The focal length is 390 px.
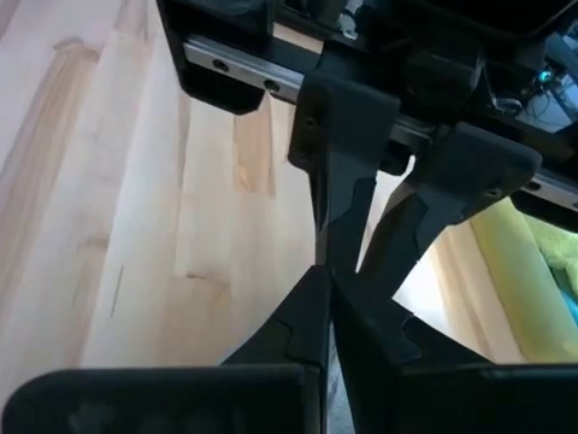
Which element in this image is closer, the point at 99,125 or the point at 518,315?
the point at 99,125

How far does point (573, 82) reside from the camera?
3.101m

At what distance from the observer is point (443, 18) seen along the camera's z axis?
4.86 inches

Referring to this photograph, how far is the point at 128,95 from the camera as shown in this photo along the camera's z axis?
36.8cm

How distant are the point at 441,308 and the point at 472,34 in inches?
12.50

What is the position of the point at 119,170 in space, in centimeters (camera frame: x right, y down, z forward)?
(-13.5, -3.7, 31.8)

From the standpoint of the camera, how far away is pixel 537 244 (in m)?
0.428

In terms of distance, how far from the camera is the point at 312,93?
125 millimetres

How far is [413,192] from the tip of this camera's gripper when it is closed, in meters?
0.042

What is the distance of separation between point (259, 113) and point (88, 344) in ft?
0.947

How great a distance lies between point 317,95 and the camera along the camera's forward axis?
4.89 inches

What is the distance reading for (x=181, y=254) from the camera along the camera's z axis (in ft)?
0.980

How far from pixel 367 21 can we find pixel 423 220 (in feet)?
0.232

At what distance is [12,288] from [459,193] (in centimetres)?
25.4

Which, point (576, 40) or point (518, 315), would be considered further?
point (576, 40)

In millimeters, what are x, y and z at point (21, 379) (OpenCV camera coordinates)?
(-145, 88, 216)

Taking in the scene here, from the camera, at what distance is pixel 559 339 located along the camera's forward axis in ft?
1.187

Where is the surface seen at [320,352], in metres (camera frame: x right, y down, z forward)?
(0.005, 0.022, 0.063)

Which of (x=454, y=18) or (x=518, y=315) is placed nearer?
(x=454, y=18)

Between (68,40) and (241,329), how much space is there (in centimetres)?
31.8

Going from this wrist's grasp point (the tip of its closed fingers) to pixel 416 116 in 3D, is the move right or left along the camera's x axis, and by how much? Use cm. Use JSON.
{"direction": "right", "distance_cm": 3.0}

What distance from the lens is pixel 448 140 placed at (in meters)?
0.120

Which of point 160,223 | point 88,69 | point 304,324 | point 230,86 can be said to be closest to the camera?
point 304,324

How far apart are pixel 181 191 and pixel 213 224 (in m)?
0.040

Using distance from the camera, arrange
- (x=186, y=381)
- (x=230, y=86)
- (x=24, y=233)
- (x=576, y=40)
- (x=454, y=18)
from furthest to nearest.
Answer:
1. (x=576, y=40)
2. (x=24, y=233)
3. (x=230, y=86)
4. (x=454, y=18)
5. (x=186, y=381)

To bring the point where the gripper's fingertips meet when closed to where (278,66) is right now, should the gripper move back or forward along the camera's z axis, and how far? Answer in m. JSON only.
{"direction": "forward", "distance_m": 0.026}

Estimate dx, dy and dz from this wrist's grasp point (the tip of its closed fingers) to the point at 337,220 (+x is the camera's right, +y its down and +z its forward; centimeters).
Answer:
(0.1, -1.7, 1.5)
